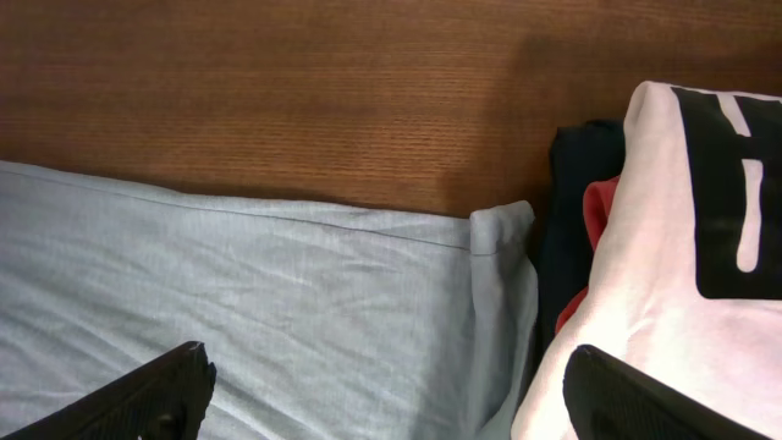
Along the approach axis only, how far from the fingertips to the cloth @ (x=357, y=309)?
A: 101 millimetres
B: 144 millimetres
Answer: A
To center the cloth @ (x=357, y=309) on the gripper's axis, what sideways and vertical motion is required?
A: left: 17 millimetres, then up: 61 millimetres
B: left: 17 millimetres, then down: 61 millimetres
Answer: B
